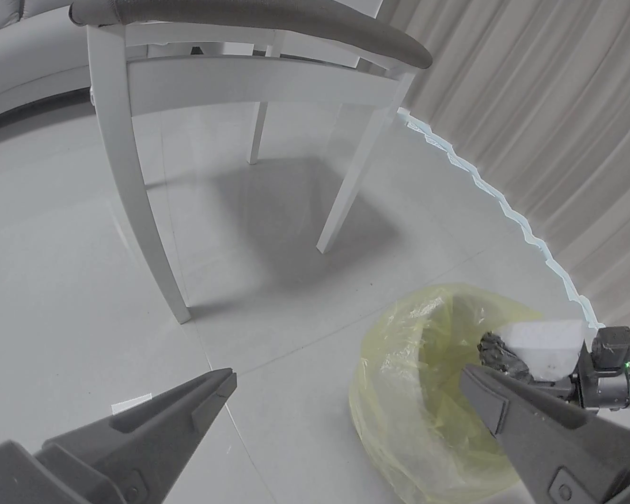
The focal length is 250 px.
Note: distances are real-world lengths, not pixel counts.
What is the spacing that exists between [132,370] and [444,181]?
1.274 metres

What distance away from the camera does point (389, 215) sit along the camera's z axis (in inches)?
29.22

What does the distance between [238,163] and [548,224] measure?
1455mm

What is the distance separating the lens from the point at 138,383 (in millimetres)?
320

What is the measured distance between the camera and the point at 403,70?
267 mm

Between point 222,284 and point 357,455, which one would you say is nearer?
point 357,455

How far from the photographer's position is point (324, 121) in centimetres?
106.4

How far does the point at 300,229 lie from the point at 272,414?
409mm

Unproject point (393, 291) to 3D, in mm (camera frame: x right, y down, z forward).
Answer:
(186, 95, 562)

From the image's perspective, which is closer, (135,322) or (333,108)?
(135,322)

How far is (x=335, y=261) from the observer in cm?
57.3

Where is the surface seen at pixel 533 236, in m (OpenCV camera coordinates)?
(1.160, -0.080, 1.009)

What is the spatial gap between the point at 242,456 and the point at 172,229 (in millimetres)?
458

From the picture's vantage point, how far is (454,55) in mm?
1088

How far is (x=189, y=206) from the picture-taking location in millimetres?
559

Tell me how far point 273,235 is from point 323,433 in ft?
1.369

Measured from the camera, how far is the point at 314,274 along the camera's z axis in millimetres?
537

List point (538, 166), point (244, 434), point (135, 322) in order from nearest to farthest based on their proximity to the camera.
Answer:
point (244, 434) < point (135, 322) < point (538, 166)

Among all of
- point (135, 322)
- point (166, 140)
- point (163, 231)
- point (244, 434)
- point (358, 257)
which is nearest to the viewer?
point (244, 434)

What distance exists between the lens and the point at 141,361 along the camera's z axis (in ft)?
1.122

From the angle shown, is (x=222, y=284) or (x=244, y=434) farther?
(x=222, y=284)

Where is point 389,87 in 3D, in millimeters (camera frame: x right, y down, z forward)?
(96, -223, 282)

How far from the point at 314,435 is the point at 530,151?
5.007 feet
